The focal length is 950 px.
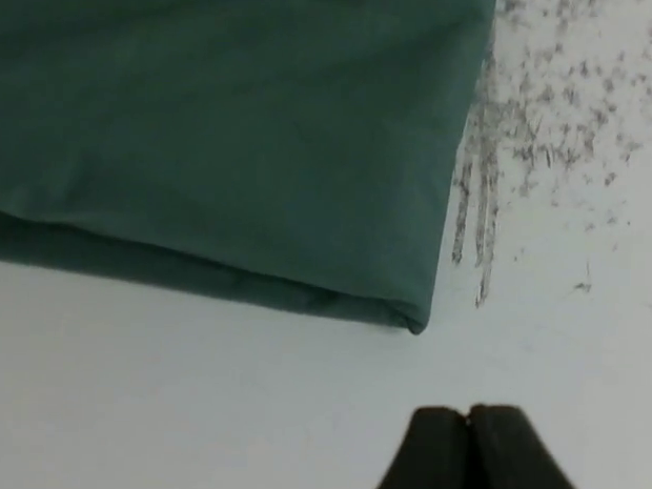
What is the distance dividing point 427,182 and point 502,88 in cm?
7.4

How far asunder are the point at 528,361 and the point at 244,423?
0.13m

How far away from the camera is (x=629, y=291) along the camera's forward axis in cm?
42.8

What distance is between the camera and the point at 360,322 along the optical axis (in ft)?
1.44

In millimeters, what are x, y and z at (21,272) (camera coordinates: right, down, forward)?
(-140, 13, 465)

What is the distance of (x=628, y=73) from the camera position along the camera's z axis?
0.46 metres

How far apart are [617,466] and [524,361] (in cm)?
6.1

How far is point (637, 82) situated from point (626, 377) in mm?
145

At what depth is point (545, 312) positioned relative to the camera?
43.1 centimetres

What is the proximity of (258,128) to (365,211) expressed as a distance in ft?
0.20

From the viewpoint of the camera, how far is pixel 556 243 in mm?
438

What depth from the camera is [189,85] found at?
0.44m

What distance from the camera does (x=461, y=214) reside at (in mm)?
447

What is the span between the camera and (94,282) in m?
0.46

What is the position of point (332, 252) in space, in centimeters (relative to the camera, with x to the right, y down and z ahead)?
(0.3, 0.4, 41.3)

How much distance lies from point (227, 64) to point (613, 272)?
0.20m

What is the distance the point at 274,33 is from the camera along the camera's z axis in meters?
0.45

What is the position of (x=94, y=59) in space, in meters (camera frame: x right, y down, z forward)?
(-0.105, -0.085, 0.452)
